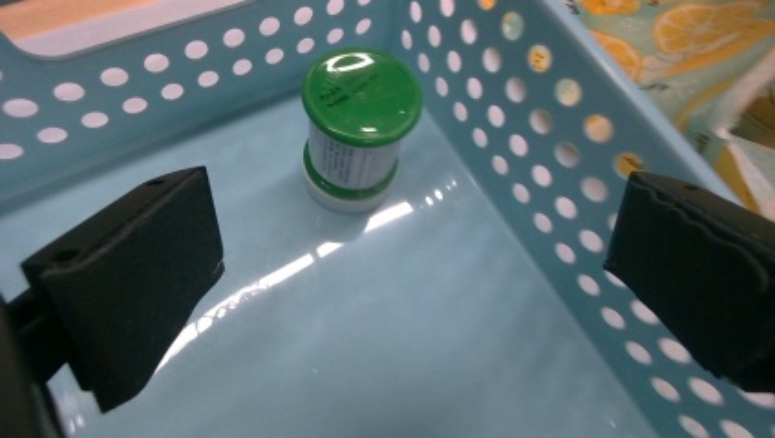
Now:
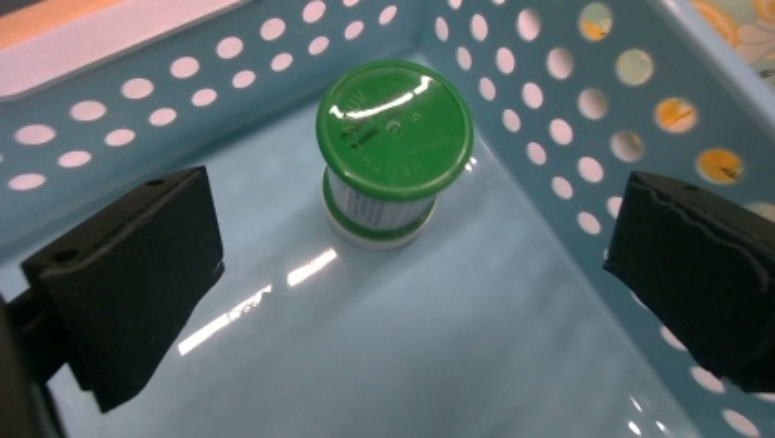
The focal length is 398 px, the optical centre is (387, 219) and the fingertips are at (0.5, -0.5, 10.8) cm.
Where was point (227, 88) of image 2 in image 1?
[228, 73]
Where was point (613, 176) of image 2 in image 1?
[558, 180]
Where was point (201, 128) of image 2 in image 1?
[204, 106]
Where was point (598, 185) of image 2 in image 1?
[548, 189]
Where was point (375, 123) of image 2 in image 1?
[347, 90]
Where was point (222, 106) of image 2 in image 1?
[222, 89]
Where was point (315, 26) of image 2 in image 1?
[304, 28]
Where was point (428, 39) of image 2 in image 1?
[396, 48]
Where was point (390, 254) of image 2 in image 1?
[359, 218]
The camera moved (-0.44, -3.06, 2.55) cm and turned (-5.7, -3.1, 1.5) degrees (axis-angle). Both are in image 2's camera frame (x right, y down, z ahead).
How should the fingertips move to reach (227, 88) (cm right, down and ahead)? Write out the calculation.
Same point in image 1: (228, 73)
Lens distortion: small
Without the rotation = (228, 73) rotated by (5.7, 3.1, -1.5) degrees = (242, 34)
Parallax in y = 34 - 88 = -54 px
Pixels from centre = 34 - 219 = -185 px
Depth = (focal length · move down - pixels from centre · move ahead) / parallax = (398 · (-3.06) - (-185) · 2.55) / (-54) = (-1217.88 - (-471.75)) / (-54) = -746.13 / (-54) = 13.8 cm
Right of the camera = (x - centre x) · depth / focal length = (227 - 387) · 13.8 / 398 = -5.5 cm
Down from the camera = (y - centre y) · depth / focal length = (88 - 219) · 13.8 / 398 = -4.5 cm
Offset = (right, down, depth) - fingertips = (-5.5, -4.5, 13.8) - (0.5, -0.5, 10.8) = (-6.0, -4.0, 3.0) cm
Is that point where the fingertips would close? no
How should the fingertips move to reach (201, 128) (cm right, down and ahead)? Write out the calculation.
Same point in image 1: (204, 106)
Lens distortion: small
Without the rotation = (204, 106) rotated by (5.7, 3.1, -1.5) degrees = (221, 70)
Parallax in y = 70 - 128 = -58 px
Pixels from centre = 70 - 219 = -149 px
Depth = (focal length · move down - pixels from centre · move ahead) / parallax = (398 · (-3.06) - (-149) · 2.55) / (-58) = (-1217.88 - (-379.95)) / (-58) = -837.93 / (-58) = 14.4 cm
Right of the camera = (x - centre x) · depth / focal length = (201 - 387) · 14.4 / 398 = -6.7 cm
Down from the camera = (y - centre y) · depth / focal length = (128 - 219) · 14.4 / 398 = -3.3 cm
Offset = (right, down, depth) - fingertips = (-6.7, -3.3, 14.4) - (0.5, -0.5, 10.8) = (-7.2, -2.8, 3.6) cm
Is that point where the fingertips would close? no
